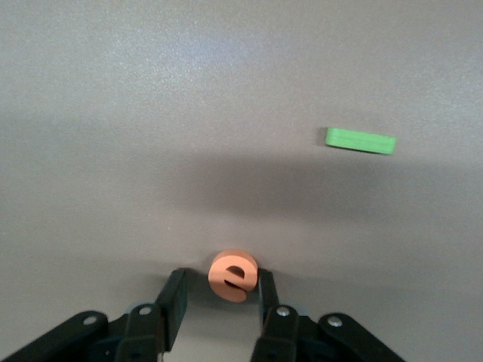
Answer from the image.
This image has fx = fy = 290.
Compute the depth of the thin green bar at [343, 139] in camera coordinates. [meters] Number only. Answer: 0.136
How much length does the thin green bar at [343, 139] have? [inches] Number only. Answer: 1.3
